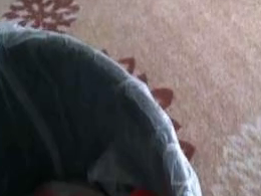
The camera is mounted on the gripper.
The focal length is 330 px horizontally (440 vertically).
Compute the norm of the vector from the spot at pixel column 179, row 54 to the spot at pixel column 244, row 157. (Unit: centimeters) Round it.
27 centimeters

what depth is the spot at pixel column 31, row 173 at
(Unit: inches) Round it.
10 inches

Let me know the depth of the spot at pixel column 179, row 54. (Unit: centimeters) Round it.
78 centimeters

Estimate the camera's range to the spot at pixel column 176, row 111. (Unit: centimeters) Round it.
68 centimeters

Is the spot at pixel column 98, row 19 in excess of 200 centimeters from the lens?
no

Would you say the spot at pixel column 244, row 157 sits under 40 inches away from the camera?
yes

